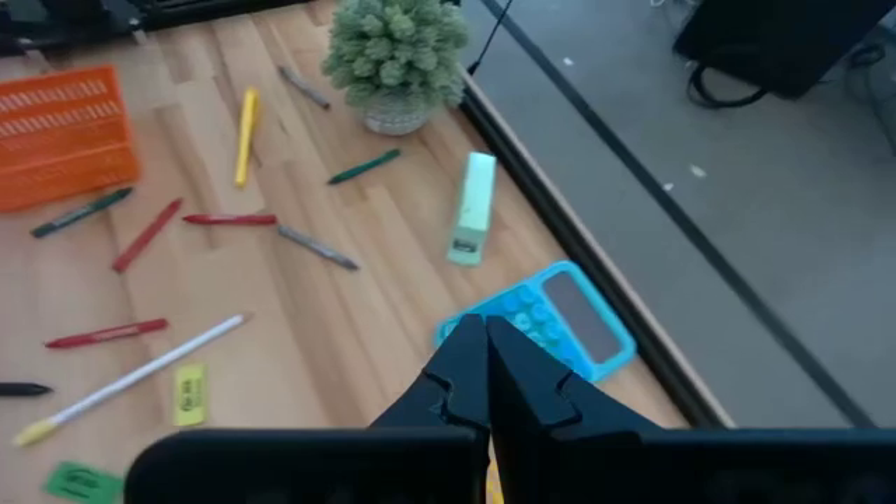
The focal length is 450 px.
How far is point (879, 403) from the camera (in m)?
1.372
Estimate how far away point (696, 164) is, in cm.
178.5
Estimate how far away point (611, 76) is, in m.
1.998
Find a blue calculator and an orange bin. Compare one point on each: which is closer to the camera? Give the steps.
Blue calculator: at (555, 307), depth: about 41.6 cm
Orange bin: at (81, 112), depth: about 45.9 cm
Compare the depths: 41.6 < 45.9
Answer: blue calculator
